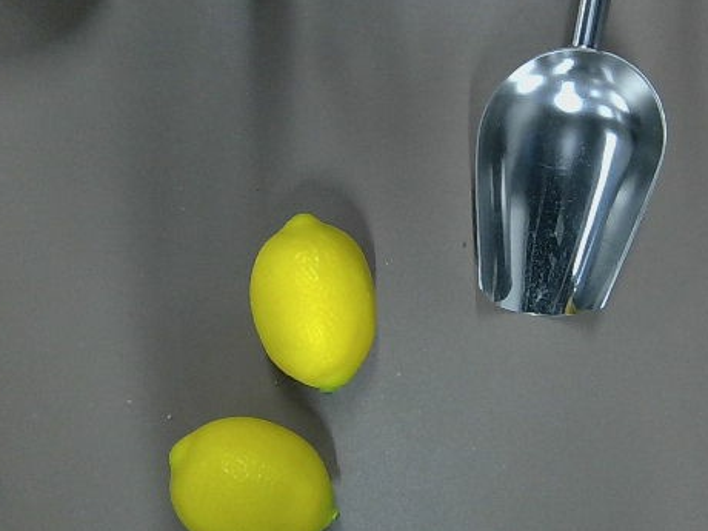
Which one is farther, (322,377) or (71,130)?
(71,130)

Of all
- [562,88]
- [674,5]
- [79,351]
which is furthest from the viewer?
[79,351]

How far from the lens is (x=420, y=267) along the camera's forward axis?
40.8cm

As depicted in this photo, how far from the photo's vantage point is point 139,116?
410 millimetres

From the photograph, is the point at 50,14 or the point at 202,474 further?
the point at 50,14

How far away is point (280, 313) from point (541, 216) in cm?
14.7

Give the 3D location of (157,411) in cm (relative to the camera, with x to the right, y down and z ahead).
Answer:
(-11.3, 8.4, 42.3)

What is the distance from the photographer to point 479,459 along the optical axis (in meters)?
0.42

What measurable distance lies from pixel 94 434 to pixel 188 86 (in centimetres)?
20.8

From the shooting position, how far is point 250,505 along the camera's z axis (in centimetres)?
36.7

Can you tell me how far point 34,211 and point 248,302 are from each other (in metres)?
0.13

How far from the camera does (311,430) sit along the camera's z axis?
0.42 metres

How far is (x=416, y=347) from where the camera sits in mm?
412

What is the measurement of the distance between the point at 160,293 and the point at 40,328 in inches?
2.84

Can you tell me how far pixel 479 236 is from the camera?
0.40 meters

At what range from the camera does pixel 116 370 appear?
1.386 ft

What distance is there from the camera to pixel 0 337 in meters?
0.42

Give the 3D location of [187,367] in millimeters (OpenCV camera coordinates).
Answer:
(-96, 58, 420)

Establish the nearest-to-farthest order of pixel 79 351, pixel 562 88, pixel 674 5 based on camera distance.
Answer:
pixel 562 88 → pixel 674 5 → pixel 79 351

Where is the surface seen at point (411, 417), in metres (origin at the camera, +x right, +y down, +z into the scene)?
(0.034, 0.088, 0.416)

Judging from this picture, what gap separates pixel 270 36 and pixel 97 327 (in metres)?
0.19

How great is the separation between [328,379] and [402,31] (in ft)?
0.65

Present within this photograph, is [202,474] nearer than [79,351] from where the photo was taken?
Yes
